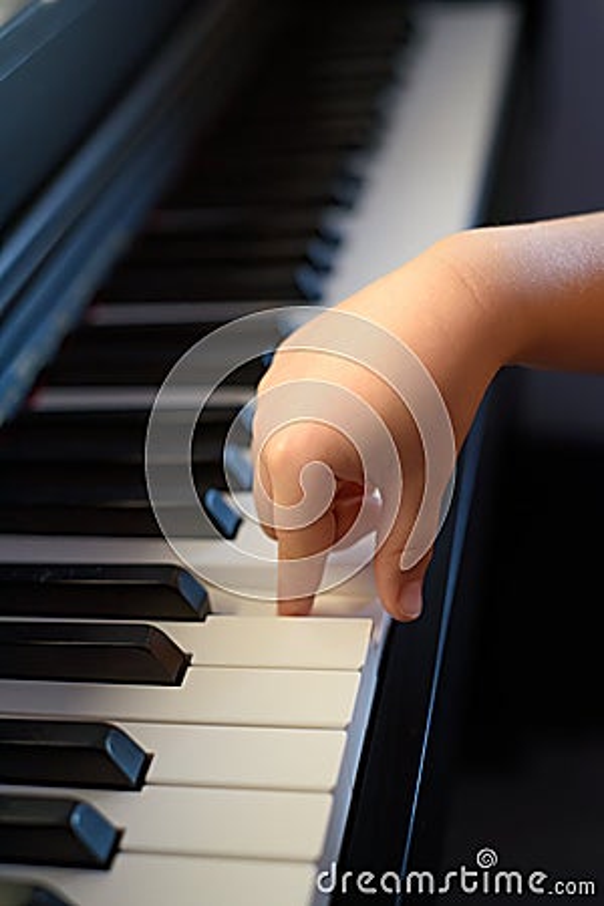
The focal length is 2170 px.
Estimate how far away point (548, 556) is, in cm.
70.9
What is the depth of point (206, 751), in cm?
56.3
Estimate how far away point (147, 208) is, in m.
0.808
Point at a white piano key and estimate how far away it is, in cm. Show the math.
Position in the image: (240, 756)
Edges: (119, 725), (341, 760)
Span in pixels = √((341 − 119)² + (760 − 725)²) = 225 px
Physical span ≈ 5.8 cm
Depth = focal length × physical span ÷ span in pixels = 2170 × 5.8 ÷ 225 = 55.9 cm
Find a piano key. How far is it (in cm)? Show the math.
Position in the image: (274, 643)
Edges: (158, 627), (367, 645)
Span in pixels = √((367 − 158)² + (645 − 627)²) = 210 px
Physical span ≈ 5.7 cm
Depth = focal length × physical span ÷ span in pixels = 2170 × 5.7 ÷ 210 = 58.9 cm
